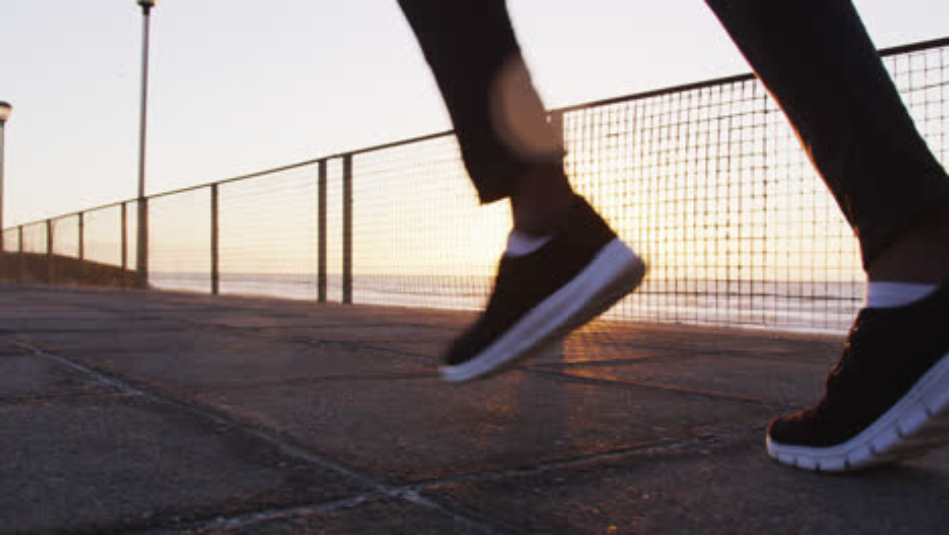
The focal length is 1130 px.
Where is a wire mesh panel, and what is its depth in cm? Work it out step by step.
Position in the image: (710, 205)
Edge pixels: (595, 106), (844, 321)
Size in the image = √((844 − 595)² + (321 − 106)²) = 329 px
Real size ≈ 106.5 cm
Depth = focal length × real size ÷ size in the image = 1130 × 106.5 ÷ 329 = 365.8 cm
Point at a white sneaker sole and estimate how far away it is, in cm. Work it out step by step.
Position in the image: (558, 313)
Edge pixels: (453, 381), (639, 258)
Size in the image = √((639 − 453)² + (381 − 258)²) = 223 px
Real size ≈ 27.5 cm
Depth = focal length × real size ÷ size in the image = 1130 × 27.5 ÷ 223 = 139.3 cm
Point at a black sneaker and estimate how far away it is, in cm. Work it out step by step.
Position in the image: (546, 296)
Edge pixels: (443, 377), (617, 238)
Size in the image = √((617 − 443)² + (377 − 238)²) = 223 px
Real size ≈ 27.6 cm
Depth = focal length × real size ÷ size in the image = 1130 × 27.6 ÷ 223 = 139.9 cm
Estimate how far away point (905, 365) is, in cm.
122.6
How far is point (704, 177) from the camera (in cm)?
364.9
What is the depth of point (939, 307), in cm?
121.9
